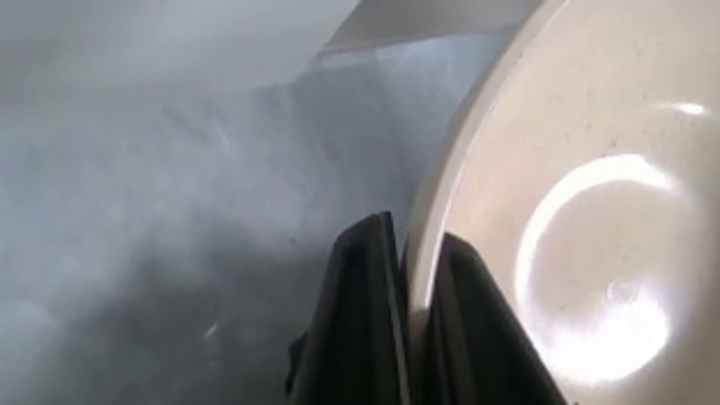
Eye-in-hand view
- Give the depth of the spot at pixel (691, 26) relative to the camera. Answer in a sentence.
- The camera sees the spot at pixel (691, 26) at a depth of 14.6 centimetres.
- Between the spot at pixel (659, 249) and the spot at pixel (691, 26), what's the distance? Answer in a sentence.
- The distance separating the spot at pixel (659, 249) and the spot at pixel (691, 26) is roughly 5.1 centimetres.
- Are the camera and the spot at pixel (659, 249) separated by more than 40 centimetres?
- Nope.
